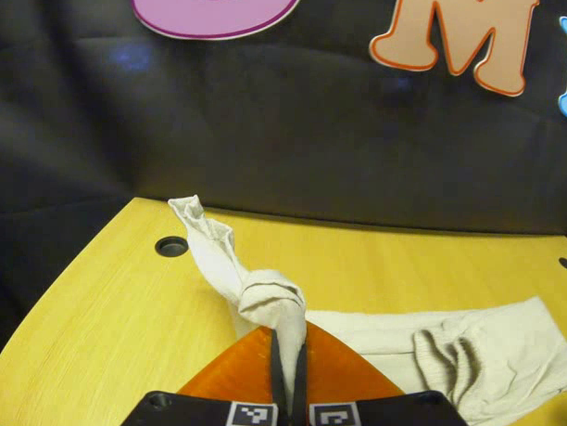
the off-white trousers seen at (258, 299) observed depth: 15.0 cm
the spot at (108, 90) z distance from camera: 37.2 cm
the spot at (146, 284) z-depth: 35.9 cm
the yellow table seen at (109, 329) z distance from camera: 28.2 cm
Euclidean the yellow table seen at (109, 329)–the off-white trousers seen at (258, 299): 25.5 cm
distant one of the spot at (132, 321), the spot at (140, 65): The spot at (140, 65)
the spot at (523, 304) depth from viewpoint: 33.4 cm
